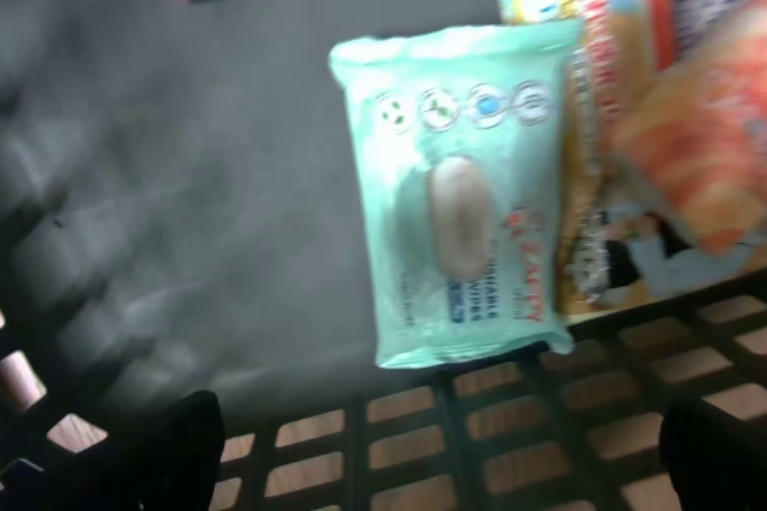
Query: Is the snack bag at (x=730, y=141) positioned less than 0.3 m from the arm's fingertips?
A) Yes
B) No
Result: A
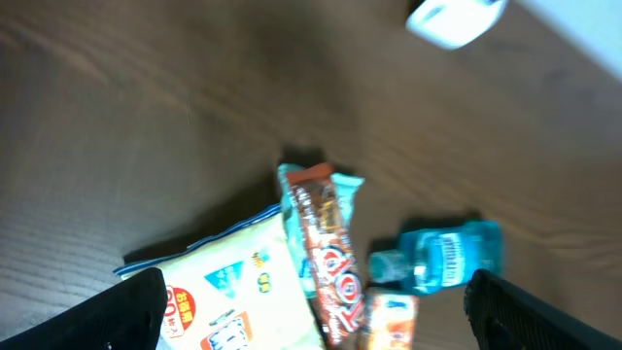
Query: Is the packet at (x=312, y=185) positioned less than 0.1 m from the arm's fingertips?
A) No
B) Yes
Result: A
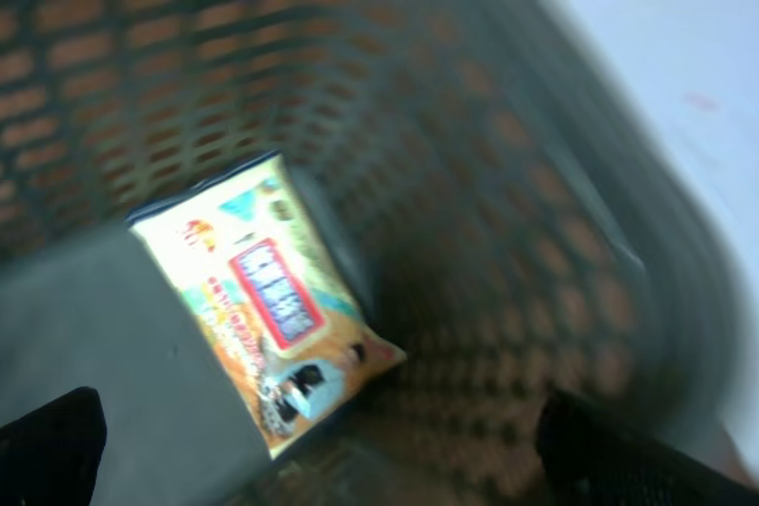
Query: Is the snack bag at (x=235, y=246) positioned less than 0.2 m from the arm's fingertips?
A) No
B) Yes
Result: A
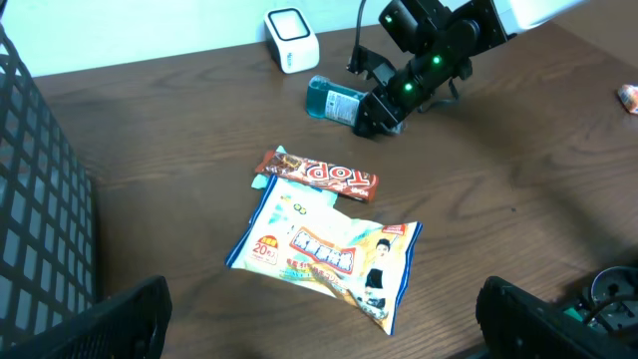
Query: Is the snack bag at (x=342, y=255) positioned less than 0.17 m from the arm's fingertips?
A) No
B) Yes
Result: A
